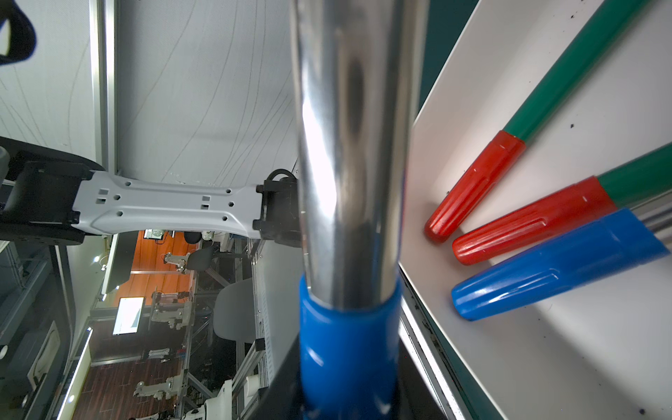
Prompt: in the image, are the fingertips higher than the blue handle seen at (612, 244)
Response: no

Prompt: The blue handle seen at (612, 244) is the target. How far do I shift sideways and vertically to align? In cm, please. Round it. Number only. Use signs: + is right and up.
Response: +14, +2

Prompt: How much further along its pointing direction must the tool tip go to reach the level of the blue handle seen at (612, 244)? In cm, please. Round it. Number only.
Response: 4

